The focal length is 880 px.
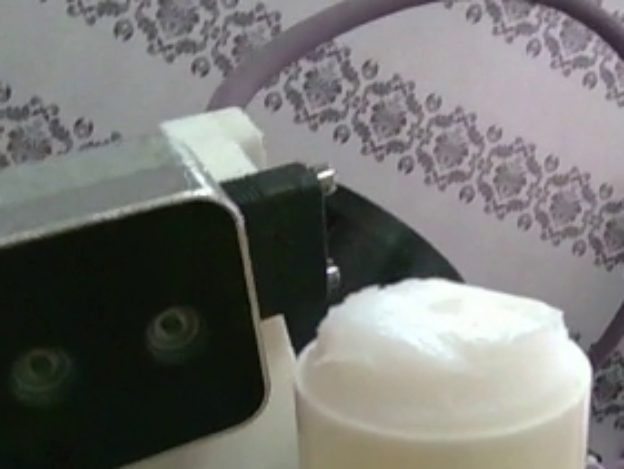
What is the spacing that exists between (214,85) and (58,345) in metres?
0.587

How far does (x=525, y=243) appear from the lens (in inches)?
29.83

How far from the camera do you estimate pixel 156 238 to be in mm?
125

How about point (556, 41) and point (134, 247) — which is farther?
point (556, 41)

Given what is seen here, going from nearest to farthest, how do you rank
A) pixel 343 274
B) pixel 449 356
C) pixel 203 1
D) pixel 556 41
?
pixel 449 356
pixel 343 274
pixel 203 1
pixel 556 41

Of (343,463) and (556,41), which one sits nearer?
(343,463)

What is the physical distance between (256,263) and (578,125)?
66.6cm

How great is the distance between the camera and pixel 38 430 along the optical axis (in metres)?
0.129

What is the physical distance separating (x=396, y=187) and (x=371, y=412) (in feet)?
2.215

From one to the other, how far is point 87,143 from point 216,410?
57.5 centimetres

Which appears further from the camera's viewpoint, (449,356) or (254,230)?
(254,230)

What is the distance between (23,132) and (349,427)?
660mm

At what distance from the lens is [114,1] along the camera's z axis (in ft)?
2.229

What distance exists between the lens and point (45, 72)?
2.228ft

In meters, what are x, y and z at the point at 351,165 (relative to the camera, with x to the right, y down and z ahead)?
(0.034, -0.055, 0.723)

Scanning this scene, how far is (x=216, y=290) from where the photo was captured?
0.435ft

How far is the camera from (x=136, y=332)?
0.426ft

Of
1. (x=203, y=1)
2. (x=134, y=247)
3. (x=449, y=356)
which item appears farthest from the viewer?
(x=203, y=1)

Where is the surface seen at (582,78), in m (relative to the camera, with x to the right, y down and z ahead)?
(0.234, -0.134, 0.745)

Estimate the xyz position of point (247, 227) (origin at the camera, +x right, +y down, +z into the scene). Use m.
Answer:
(-0.009, -0.001, 0.134)

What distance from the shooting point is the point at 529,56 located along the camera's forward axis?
0.734 meters

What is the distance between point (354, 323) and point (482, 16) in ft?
2.280

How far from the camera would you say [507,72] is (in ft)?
2.407
